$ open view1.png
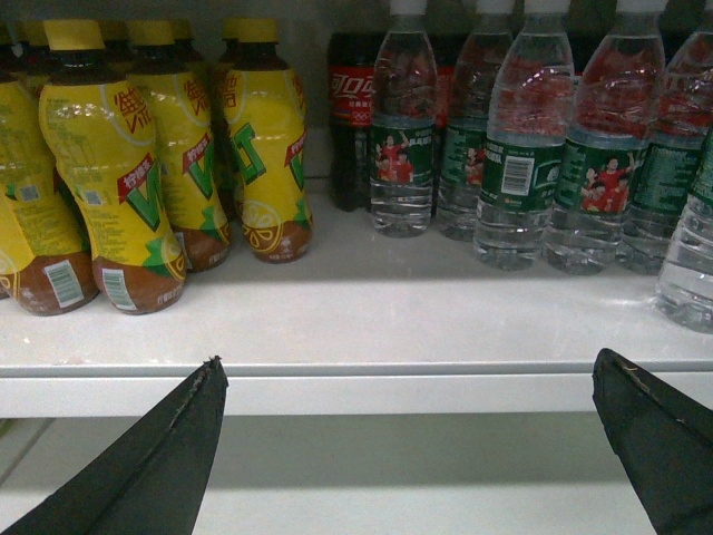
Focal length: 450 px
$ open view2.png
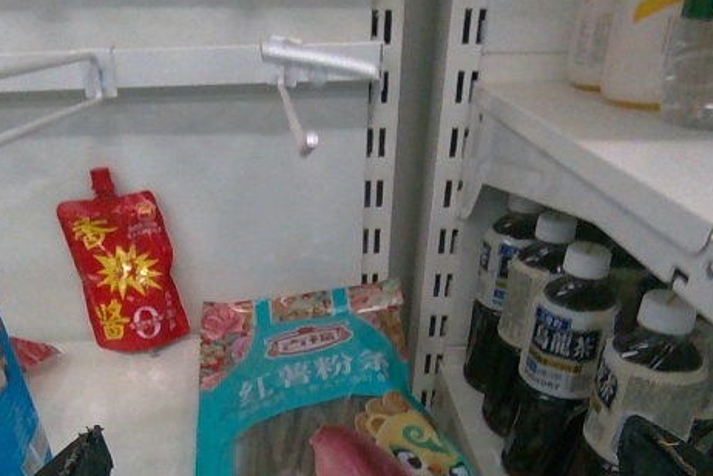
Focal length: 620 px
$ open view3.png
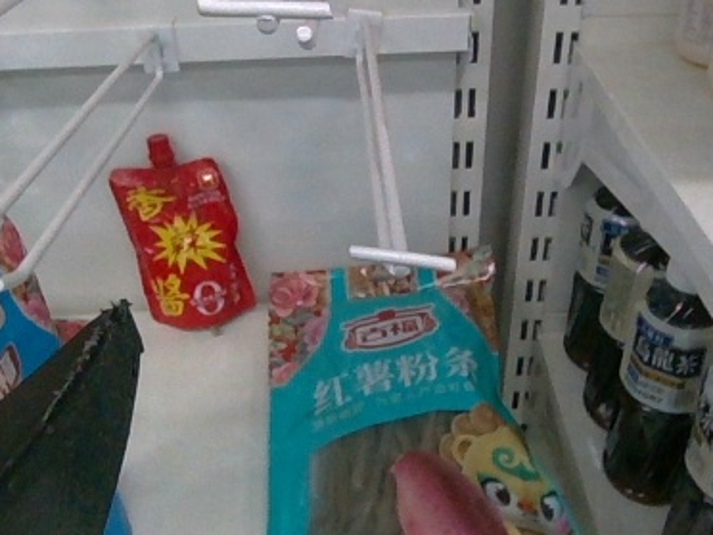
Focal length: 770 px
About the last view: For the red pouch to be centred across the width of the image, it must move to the right.
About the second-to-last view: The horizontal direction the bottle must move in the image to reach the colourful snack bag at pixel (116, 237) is left.
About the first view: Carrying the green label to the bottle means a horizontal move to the left in the frame.
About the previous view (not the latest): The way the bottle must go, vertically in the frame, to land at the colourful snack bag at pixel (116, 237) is up.
